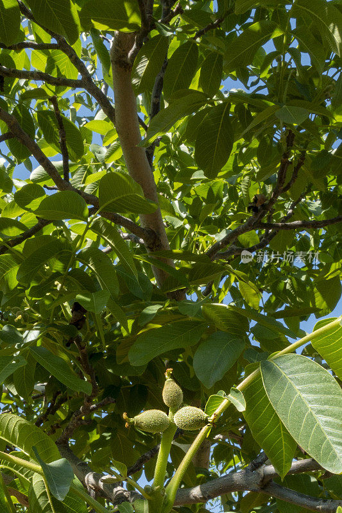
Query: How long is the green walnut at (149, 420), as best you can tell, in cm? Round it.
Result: 3cm.
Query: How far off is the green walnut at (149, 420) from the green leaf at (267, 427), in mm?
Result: 82mm.
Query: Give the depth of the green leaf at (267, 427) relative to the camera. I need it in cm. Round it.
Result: 49cm.
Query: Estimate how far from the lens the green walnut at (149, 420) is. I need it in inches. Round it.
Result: 19in.
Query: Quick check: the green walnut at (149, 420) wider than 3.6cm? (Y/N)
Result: N.
